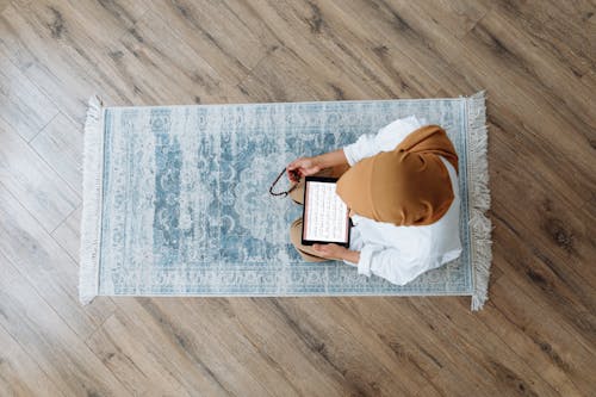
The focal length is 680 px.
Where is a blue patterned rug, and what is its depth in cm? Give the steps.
Pixel: (227, 208)
Opposite edges: (84, 204), (484, 190)
Size in pixels = √((484 - 84)² + (204 - 190)²) = 400 px
Actual size ≈ 152.0 cm
Distance from the camera = focal length · actual size / size in pixels = 680 · 152.0 / 400 = 258.4 cm
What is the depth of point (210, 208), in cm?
257.6
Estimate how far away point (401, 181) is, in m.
1.766
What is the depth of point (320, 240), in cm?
232.6
